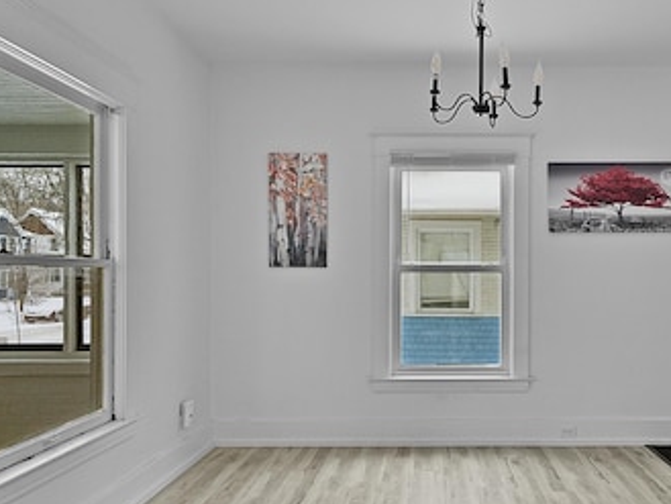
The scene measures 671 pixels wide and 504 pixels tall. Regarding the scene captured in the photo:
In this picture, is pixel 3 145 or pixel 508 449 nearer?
pixel 3 145

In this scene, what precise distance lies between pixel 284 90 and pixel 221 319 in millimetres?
1697

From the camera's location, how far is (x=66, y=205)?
141 inches

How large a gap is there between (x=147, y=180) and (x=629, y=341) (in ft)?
11.1

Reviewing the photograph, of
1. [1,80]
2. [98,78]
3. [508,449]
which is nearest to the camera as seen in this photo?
[1,80]

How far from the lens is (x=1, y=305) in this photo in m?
3.04

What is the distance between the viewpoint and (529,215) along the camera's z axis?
17.4 feet

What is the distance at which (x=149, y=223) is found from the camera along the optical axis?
4411 mm

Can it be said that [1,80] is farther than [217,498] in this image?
No

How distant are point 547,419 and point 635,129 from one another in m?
2.19

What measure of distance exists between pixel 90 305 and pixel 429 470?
2227 millimetres

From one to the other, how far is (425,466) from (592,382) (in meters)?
1.42

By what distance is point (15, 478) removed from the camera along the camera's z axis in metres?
2.98

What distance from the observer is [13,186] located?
3113 mm

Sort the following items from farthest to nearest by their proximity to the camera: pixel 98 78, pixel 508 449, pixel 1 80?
pixel 508 449, pixel 98 78, pixel 1 80

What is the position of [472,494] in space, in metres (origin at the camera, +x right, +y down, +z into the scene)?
(0.76, 1.35, 4.11)

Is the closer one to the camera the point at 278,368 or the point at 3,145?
the point at 3,145

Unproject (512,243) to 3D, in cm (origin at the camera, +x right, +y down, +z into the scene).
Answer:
(128, -6, 530)

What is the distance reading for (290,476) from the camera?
4639 mm

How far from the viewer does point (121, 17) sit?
4.01 m

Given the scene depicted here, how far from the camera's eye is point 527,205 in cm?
529

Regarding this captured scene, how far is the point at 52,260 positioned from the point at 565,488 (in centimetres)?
292

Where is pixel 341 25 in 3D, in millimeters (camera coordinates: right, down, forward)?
(51, -1363, 4602)
